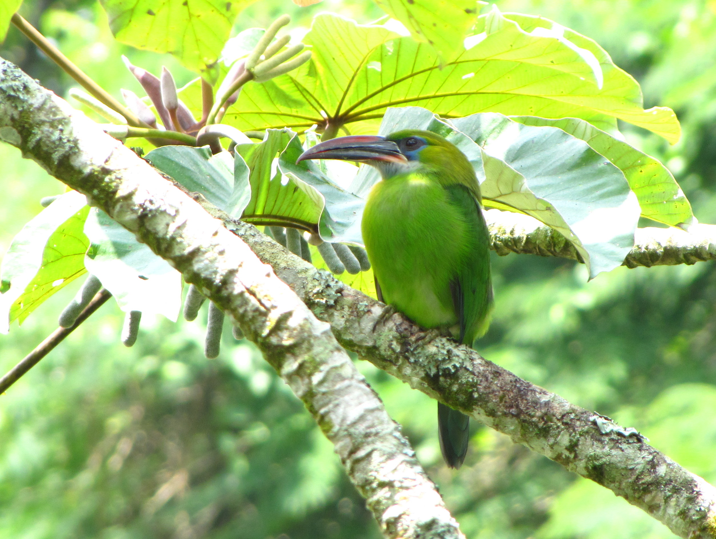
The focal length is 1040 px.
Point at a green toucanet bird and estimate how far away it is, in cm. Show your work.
Pixel: (424, 241)
Opposite edges: (396, 132), (462, 462)
Apparent size = √((462 − 396)² + (462 − 132)²) = 337 px
True size ≈ 26.5 cm
Distance = focal length × true size / apparent size = 1040 × 26.5 / 337 = 81.8 cm
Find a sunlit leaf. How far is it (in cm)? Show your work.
Pixel: (449, 89)
Opposite edges: (241, 92), (671, 110)
Apparent size = √((671 − 241)² + (110 − 92)²) = 430 px
True size ≈ 32.7 cm
Distance = focal length × true size / apparent size = 1040 × 32.7 / 430 = 79.1 cm
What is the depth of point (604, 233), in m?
0.660
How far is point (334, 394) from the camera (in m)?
0.520
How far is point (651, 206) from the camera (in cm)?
73.8
